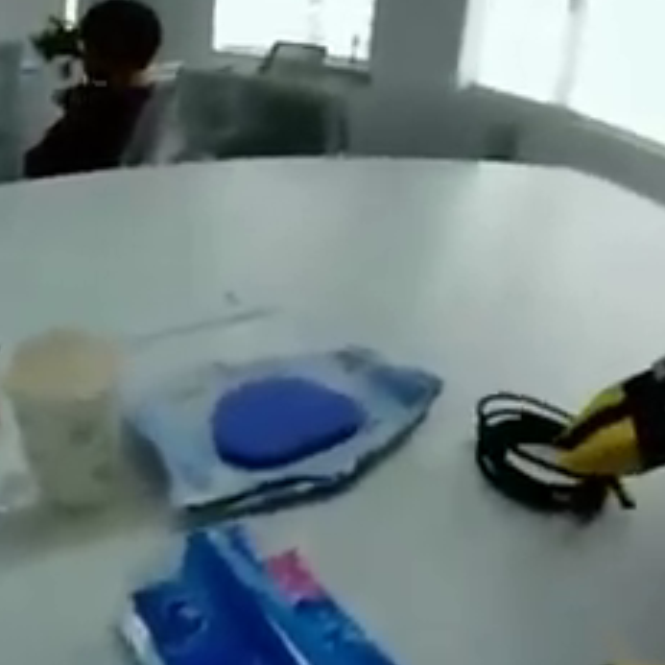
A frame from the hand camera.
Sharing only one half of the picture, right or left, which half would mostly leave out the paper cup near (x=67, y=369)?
right
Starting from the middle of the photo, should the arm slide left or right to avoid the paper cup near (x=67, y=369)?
right
